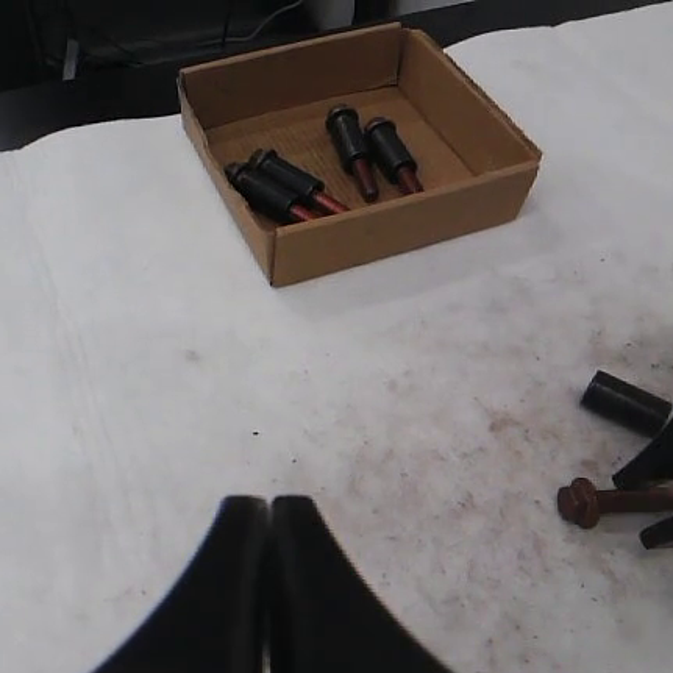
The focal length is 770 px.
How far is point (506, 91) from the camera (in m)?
0.517
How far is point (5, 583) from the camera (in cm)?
30.0
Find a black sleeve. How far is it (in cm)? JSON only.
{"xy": [625, 400], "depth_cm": 34.0}
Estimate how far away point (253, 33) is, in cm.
182.0
